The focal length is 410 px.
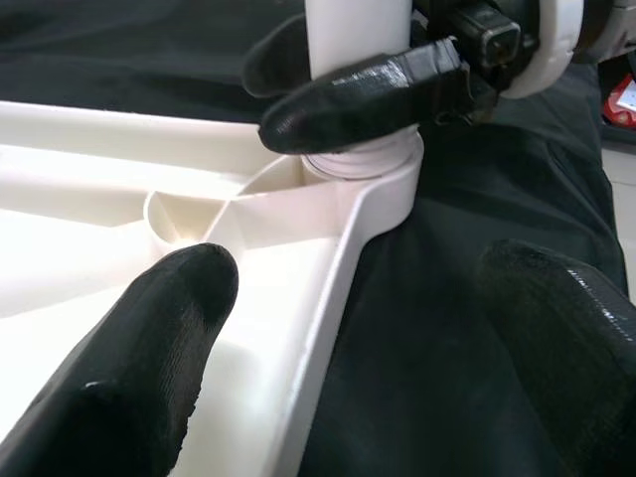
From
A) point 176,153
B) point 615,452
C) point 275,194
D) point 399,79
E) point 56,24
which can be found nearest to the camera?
point 615,452

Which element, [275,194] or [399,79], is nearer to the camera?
[399,79]

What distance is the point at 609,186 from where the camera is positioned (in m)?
0.195

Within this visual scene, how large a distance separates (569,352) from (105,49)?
1.198 feet

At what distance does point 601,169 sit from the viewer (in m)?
0.201

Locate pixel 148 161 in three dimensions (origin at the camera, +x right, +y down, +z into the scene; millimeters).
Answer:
(-91, -39, 210)

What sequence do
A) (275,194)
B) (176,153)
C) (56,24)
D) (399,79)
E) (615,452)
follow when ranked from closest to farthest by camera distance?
1. (615,452)
2. (399,79)
3. (275,194)
4. (176,153)
5. (56,24)

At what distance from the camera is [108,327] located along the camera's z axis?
0.063 meters

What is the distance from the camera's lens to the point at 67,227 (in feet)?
0.633

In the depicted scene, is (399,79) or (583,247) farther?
(583,247)

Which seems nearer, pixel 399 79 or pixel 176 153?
pixel 399 79

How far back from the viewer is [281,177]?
0.176m

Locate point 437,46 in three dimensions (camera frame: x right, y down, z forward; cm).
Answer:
(3.6, -6.0, 12.7)

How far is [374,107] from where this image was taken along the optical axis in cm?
12.9

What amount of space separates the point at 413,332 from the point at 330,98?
0.088 metres

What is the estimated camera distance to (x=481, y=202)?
189 mm

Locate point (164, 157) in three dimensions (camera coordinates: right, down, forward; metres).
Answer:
(-0.081, -0.040, 0.207)

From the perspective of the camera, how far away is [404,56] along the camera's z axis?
127mm

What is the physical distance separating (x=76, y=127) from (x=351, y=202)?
156 millimetres

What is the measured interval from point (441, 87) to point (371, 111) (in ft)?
0.078

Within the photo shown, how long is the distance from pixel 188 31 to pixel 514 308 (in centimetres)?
33.0

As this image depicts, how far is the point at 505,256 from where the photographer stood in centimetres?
8.9

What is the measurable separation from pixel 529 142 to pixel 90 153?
232 mm
